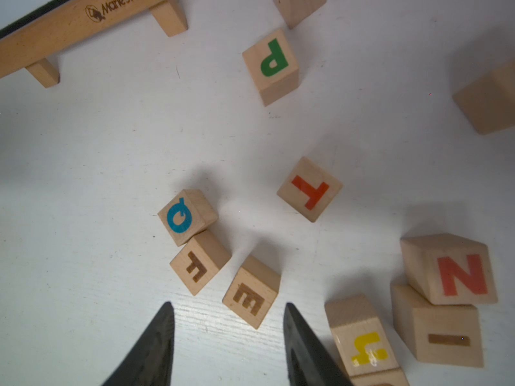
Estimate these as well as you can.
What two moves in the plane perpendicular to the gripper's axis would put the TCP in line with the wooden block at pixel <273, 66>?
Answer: The gripper should go 0.028 metres to the right and 0.093 metres up.
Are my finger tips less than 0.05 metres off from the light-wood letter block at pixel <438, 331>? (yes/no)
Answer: No.
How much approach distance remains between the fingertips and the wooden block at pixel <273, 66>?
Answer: Something like 0.101 metres.
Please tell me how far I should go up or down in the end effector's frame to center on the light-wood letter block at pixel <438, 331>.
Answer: Move 0.029 metres down.
